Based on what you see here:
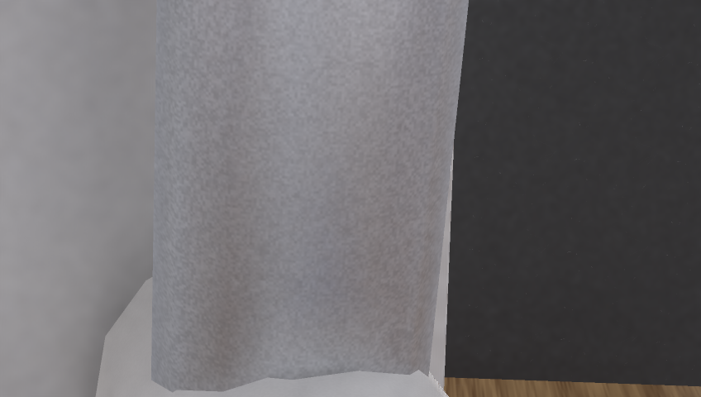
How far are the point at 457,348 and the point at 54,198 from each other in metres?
0.543

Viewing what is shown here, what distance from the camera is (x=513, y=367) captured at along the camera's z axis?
2.789ft

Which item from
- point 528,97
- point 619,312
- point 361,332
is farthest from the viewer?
point 619,312

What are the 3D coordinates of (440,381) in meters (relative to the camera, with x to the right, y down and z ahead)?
(0.042, 0.086, 0.494)

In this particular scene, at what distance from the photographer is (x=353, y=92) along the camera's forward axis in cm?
25.7

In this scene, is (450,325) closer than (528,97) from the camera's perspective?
No

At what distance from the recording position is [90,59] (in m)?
0.346

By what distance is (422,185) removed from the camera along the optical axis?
0.278m

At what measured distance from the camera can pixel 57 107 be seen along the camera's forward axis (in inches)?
13.52

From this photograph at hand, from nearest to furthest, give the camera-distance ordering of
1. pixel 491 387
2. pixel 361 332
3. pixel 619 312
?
pixel 361 332 → pixel 491 387 → pixel 619 312

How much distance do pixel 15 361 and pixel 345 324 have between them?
0.141 meters

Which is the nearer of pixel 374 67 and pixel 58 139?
pixel 374 67

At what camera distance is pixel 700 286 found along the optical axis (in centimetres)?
81.7

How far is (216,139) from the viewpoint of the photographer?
26.5 cm

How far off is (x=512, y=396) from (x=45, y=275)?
41.0cm

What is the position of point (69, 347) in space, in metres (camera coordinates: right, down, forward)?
(-0.099, 0.052, 0.370)

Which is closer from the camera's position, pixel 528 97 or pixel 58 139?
pixel 58 139

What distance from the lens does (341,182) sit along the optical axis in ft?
0.867

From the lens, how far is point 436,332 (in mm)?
483

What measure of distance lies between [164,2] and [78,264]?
12.5cm

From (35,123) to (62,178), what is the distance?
0.070 ft

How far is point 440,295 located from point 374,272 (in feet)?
0.679

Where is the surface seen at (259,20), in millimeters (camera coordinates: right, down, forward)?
(-22, -42, 251)
